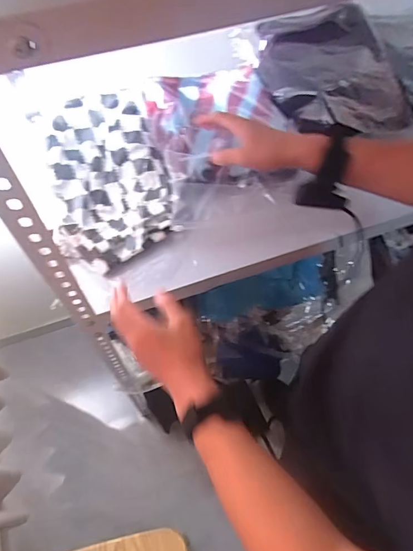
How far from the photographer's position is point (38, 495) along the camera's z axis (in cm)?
152.0

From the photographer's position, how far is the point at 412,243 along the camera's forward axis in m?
0.973

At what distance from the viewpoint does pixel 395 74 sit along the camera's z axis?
732mm

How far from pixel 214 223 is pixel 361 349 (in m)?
0.296

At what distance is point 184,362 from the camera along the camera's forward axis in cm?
44.2

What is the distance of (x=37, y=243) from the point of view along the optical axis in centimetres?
38.0

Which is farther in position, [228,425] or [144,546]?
[144,546]

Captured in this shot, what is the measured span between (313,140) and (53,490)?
5.327 ft

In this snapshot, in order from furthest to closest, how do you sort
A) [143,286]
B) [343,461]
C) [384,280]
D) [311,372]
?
[143,286], [311,372], [384,280], [343,461]

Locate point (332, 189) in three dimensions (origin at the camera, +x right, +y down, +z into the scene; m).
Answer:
(0.172, -0.117, 0.553)

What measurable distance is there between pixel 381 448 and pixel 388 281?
163 millimetres

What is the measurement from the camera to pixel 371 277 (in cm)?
94.8

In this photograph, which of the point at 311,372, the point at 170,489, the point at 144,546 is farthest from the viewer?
the point at 170,489

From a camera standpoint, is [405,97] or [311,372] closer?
[311,372]

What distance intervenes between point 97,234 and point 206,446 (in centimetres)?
34.5

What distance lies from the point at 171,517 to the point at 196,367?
1236 millimetres

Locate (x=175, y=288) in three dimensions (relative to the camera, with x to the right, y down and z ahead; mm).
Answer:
(-45, 20, 595)

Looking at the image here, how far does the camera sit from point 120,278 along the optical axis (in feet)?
1.949

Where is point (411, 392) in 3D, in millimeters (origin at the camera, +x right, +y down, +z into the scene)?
(165, 94, 323)

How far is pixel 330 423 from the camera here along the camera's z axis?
1.396ft

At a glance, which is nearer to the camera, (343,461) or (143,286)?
(343,461)

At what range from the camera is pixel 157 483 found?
56.42 inches

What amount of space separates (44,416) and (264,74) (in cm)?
169.6
